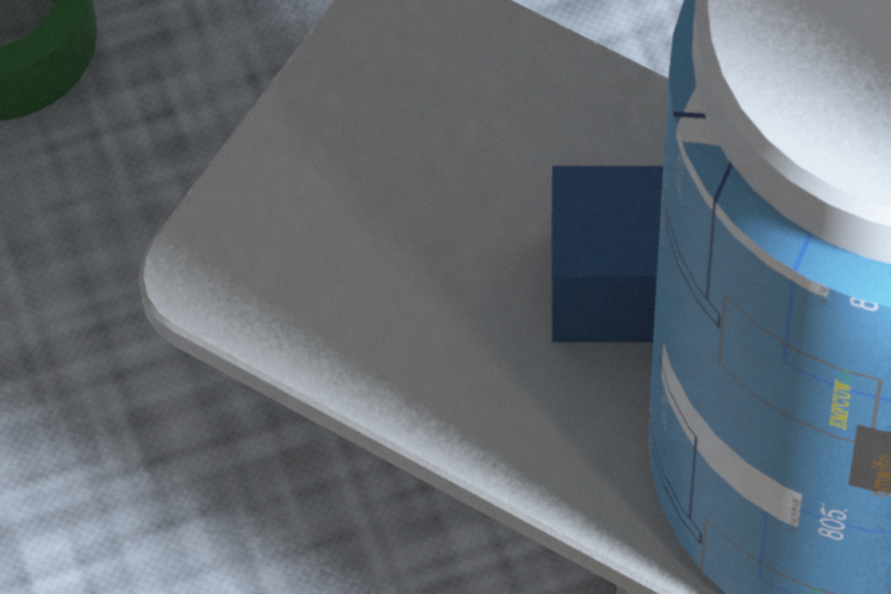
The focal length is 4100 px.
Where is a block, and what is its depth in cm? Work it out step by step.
Position in the image: (604, 252)
Opposite edges: (607, 166), (607, 342)
Size in pixels = 342 − 166 = 176 px
Actual size ≈ 3.5 cm
Depth = focal length × actual size ÷ size in pixels = 4100 × 3.5 ÷ 176 = 81.5 cm
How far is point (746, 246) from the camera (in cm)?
65.7
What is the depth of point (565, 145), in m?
0.819
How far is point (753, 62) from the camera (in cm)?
64.7
